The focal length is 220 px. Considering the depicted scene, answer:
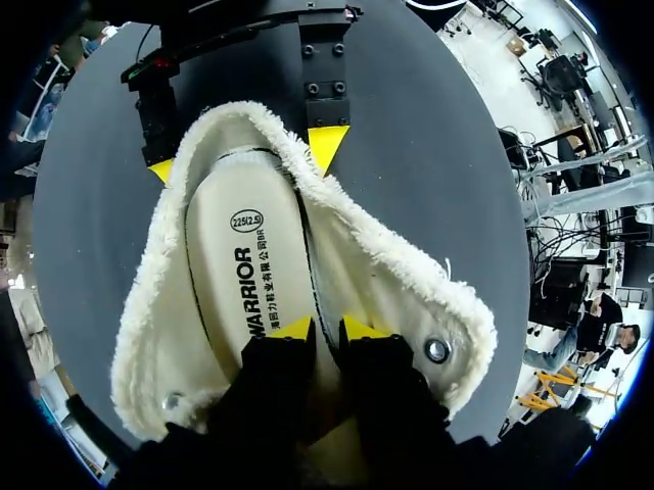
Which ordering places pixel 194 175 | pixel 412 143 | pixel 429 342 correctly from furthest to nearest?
pixel 412 143, pixel 194 175, pixel 429 342

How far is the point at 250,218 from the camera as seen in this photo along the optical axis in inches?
4.09

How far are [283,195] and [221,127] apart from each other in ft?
0.177

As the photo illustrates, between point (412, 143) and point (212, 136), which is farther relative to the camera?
point (412, 143)

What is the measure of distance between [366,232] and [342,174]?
69mm

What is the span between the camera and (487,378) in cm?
16.2

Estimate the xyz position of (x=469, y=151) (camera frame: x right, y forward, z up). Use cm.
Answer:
(12.9, 15.6, 8.2)

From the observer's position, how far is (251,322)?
100 mm

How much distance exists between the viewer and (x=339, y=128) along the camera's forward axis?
101 millimetres

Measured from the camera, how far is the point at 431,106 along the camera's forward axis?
15.1 cm

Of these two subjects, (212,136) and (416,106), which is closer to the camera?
(212,136)

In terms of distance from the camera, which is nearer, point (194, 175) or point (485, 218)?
point (194, 175)

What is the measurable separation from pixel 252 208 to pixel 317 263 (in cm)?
4.4

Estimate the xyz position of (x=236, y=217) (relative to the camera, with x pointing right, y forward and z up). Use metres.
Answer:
(-0.047, 0.102, 0.012)

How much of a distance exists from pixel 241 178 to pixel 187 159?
3.2 centimetres

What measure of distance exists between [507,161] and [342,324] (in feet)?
0.778

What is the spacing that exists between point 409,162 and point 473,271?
0.347ft

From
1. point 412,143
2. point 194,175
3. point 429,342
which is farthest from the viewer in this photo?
point 412,143

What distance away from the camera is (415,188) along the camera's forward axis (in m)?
0.146

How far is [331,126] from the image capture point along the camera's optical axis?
0.328 feet

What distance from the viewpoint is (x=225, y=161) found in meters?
0.103

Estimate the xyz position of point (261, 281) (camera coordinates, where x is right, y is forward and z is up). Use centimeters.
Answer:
(-3.4, 10.4, -2.0)

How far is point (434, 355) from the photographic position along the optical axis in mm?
69
